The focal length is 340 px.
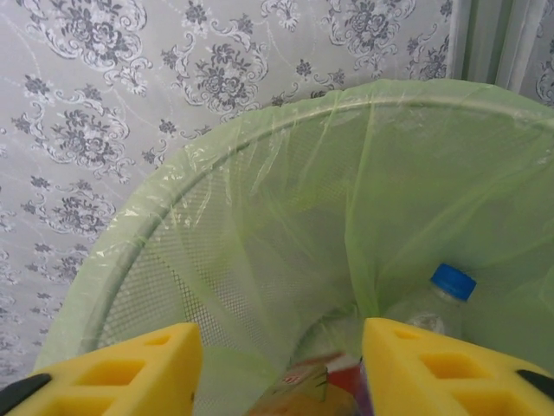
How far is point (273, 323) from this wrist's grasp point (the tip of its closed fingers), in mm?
232

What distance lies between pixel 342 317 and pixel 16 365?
46.0 centimetres

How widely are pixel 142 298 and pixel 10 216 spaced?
0.628 feet

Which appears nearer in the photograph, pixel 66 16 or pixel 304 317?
pixel 66 16

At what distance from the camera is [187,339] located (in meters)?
0.08

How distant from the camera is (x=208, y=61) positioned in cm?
23.7

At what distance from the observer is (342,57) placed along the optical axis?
0.26 meters

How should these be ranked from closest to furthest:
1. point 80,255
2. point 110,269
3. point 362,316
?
point 110,269 < point 80,255 < point 362,316

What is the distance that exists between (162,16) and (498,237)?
253 millimetres

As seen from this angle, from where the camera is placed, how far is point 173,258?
8.15 inches

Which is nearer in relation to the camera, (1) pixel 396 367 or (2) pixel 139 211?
(1) pixel 396 367

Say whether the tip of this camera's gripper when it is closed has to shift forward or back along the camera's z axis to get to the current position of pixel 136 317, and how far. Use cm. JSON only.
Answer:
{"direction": "forward", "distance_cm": 8.8}

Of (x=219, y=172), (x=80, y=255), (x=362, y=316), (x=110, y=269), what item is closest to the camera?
(x=110, y=269)

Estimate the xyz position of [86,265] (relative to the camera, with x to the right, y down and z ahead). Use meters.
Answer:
(-0.104, 0.031, 0.181)

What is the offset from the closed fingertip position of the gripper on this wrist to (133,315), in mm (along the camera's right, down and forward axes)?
(-79, 22, 88)

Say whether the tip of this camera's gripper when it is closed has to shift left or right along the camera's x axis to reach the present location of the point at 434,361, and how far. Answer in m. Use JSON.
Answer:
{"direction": "right", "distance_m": 0.032}

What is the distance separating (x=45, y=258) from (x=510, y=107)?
40.1 centimetres

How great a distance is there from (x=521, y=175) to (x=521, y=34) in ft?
0.44

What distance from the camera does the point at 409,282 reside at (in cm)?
29.7

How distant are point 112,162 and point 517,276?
30.7 centimetres

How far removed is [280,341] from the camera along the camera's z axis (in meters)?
0.33

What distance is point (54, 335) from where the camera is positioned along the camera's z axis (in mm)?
163

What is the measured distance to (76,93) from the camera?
23.1cm

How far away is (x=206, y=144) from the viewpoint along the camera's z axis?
213 millimetres

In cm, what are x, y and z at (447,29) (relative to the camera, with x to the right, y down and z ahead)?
(13.3, -14.1, 26.3)

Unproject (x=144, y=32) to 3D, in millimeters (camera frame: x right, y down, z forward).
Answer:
(-85, -112, 214)

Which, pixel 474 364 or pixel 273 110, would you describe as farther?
pixel 273 110
